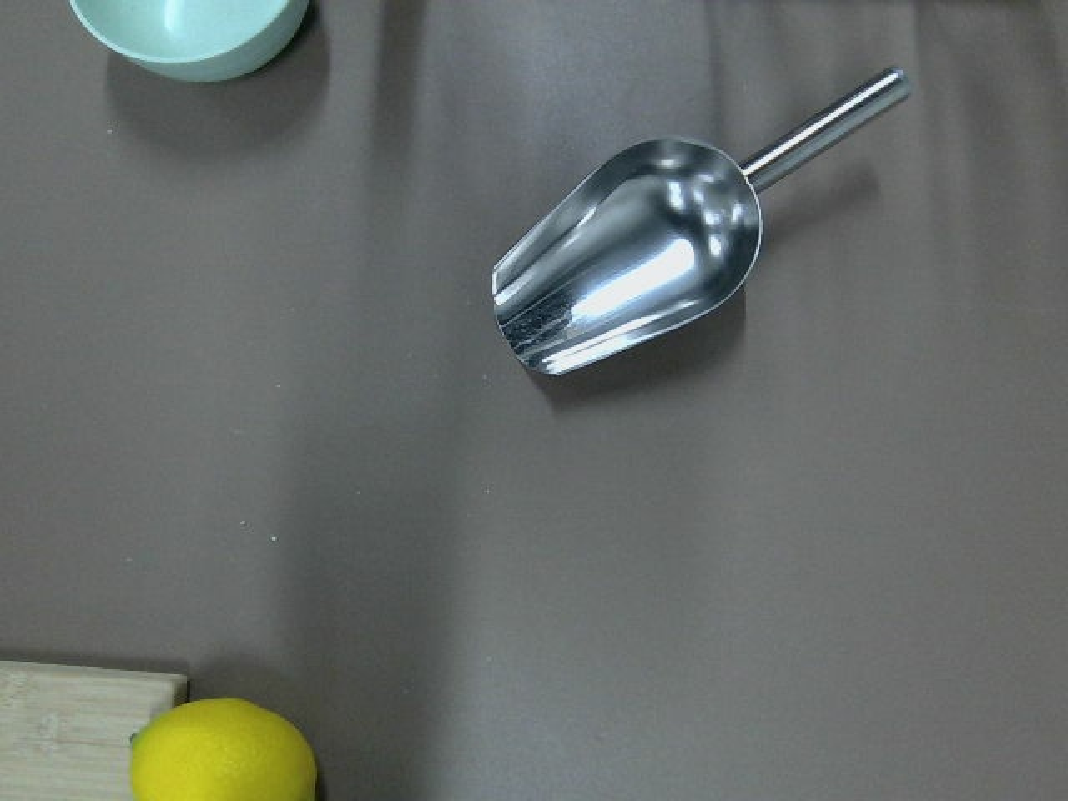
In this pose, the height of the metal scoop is 57 mm.
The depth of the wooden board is 388 mm.
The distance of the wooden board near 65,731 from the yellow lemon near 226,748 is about 107 mm.
